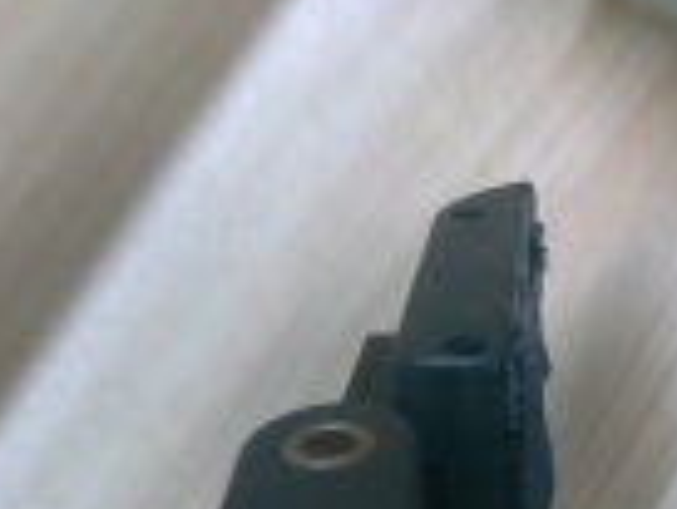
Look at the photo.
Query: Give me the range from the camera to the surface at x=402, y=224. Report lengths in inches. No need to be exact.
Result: Estimated at 5 inches.
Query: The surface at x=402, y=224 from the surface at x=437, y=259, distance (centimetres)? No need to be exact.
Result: Estimated: 4 centimetres.
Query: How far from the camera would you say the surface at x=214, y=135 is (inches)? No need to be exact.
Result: 5 inches from the camera.
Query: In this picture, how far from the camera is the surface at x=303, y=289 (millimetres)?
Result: 131 millimetres from the camera.
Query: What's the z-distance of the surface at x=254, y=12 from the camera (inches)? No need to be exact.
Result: Approximately 5 inches.
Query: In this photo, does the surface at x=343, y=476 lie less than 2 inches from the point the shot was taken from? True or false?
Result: false
